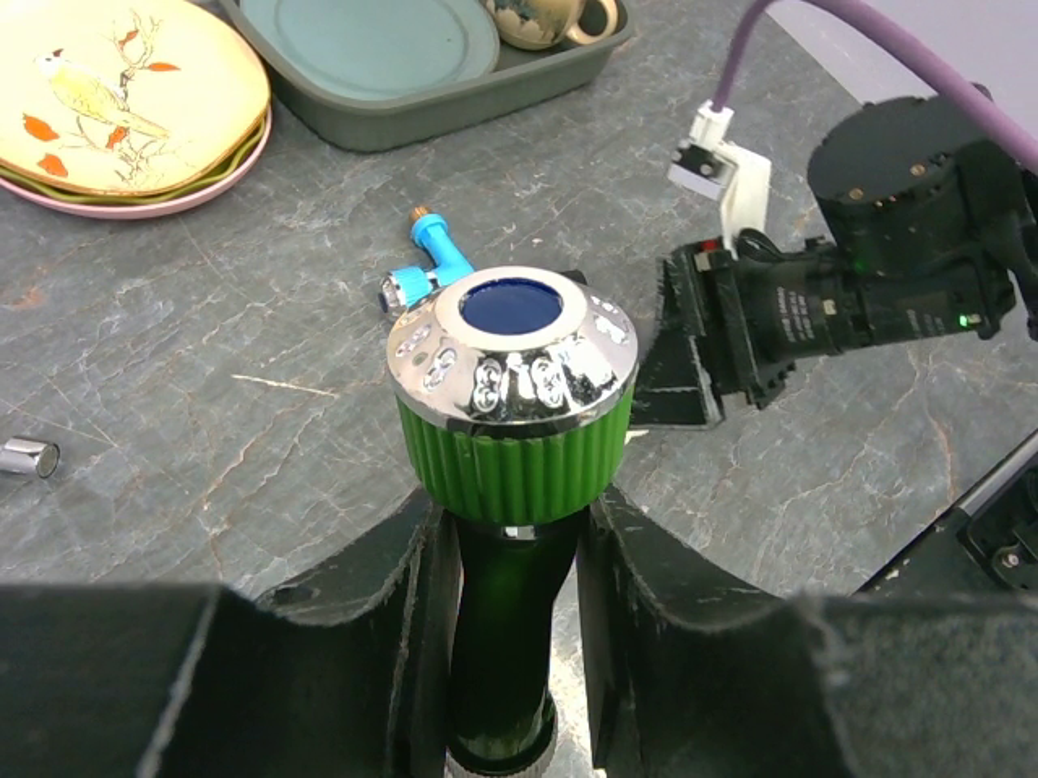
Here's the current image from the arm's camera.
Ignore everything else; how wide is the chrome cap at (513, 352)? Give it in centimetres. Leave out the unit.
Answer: 3.7
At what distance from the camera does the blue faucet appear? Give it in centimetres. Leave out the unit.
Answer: 42.5
